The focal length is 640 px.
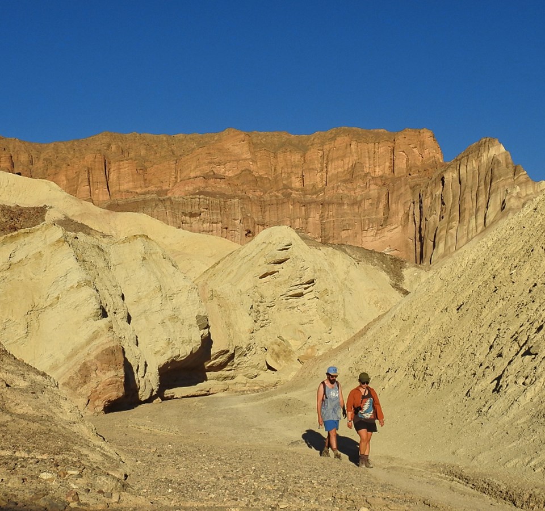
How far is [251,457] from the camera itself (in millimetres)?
8609

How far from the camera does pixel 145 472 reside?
686cm

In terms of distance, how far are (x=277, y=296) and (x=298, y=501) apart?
17912mm

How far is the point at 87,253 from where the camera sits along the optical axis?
52.6ft

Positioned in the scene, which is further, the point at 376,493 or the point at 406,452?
the point at 406,452

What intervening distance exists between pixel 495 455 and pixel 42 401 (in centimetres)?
571

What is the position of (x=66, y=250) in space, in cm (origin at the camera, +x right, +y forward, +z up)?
(-473, 1481, 11)

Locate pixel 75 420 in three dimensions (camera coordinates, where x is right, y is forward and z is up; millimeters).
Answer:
(-2431, 7957, -2038)

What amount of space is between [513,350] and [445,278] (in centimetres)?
625

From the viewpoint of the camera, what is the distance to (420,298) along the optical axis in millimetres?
16812

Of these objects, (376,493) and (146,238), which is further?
(146,238)

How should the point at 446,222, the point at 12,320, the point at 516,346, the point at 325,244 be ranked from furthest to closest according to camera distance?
the point at 446,222 → the point at 325,244 → the point at 12,320 → the point at 516,346

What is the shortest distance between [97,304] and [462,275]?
8698 millimetres

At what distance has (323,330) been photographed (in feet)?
78.4

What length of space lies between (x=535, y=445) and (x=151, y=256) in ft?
40.9

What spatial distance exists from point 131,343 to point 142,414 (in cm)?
195

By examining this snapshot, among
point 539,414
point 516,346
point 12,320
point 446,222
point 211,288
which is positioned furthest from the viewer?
point 446,222

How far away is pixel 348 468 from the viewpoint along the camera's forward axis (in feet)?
27.2

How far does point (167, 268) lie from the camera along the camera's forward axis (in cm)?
1836

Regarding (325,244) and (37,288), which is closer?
(37,288)

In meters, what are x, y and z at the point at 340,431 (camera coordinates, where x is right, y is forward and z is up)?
(1.24, 11.70, -3.19)

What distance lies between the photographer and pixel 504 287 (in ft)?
42.7

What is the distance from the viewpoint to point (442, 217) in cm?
7800
